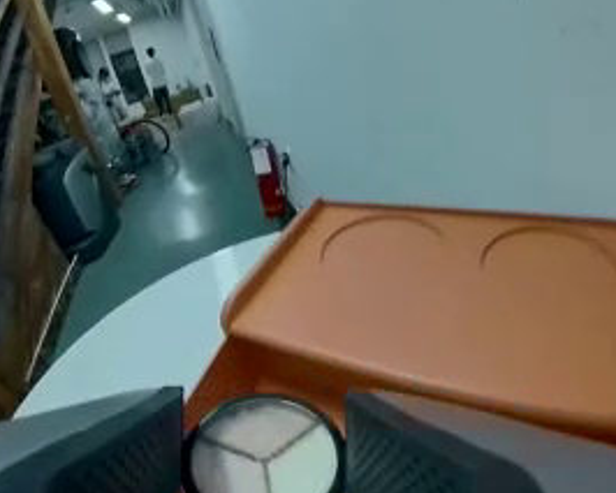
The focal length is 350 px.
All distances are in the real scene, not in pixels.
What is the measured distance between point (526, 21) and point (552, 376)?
13.10 inches

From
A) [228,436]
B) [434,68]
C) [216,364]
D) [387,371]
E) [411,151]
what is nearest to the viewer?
[228,436]

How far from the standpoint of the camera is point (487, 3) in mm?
318

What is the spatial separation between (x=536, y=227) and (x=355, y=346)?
5.58 inches

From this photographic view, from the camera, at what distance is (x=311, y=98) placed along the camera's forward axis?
3.312 ft

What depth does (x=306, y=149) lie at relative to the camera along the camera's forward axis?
125.5 cm

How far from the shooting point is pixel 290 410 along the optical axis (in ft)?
0.35

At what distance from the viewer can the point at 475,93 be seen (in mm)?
401

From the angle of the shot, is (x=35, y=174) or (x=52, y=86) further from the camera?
(x=52, y=86)

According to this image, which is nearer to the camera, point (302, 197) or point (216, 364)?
point (216, 364)

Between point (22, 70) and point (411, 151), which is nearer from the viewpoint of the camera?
point (411, 151)

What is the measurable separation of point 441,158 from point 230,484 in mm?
536

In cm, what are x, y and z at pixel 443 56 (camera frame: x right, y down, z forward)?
(18.9, -25.1, 42.5)

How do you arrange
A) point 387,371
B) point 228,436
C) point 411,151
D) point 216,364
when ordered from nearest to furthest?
point 228,436, point 387,371, point 216,364, point 411,151

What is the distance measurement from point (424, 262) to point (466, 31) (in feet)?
1.09

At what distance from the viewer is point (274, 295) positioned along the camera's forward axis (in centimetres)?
21.6

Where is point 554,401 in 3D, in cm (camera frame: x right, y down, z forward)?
(10.3, 6.5, 12.9)

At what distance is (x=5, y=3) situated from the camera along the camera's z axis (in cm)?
131.3

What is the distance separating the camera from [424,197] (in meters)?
0.63

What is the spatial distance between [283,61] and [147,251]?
1.45 m

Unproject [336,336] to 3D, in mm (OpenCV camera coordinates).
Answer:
(15, 47, 182)

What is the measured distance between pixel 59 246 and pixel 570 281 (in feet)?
7.64

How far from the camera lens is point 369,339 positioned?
6.94 inches
